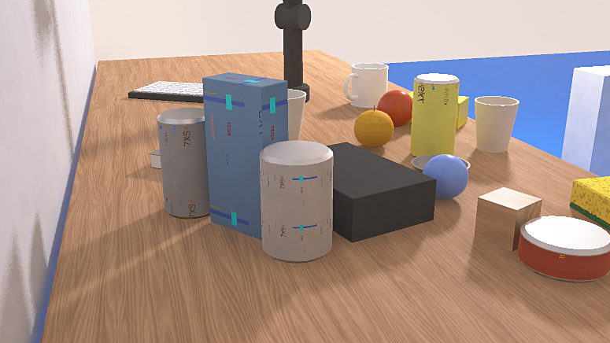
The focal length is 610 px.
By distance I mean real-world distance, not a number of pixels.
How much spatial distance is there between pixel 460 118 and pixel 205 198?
0.558 meters

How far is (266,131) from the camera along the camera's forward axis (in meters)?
0.629

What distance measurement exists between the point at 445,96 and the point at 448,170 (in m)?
0.178

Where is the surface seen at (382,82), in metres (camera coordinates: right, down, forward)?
(0.158, -0.181, 1.245)

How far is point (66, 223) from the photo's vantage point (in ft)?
2.333

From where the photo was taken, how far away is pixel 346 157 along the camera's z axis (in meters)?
0.777

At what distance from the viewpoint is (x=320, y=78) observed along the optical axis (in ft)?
5.128

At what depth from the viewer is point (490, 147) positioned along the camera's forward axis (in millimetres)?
963

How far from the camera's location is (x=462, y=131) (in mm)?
1080

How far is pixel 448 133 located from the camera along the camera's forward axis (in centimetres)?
91.1

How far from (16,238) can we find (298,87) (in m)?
0.851

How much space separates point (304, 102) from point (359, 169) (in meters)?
0.297

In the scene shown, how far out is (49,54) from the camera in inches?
31.98

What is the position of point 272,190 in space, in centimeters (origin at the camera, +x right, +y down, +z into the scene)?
(-3.2, 1.9, 59.7)

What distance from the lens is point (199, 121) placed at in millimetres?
688

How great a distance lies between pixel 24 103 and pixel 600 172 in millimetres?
2183

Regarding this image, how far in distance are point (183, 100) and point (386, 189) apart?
75.4 centimetres

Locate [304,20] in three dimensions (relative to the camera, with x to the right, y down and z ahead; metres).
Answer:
(-0.002, -0.307, 1.245)
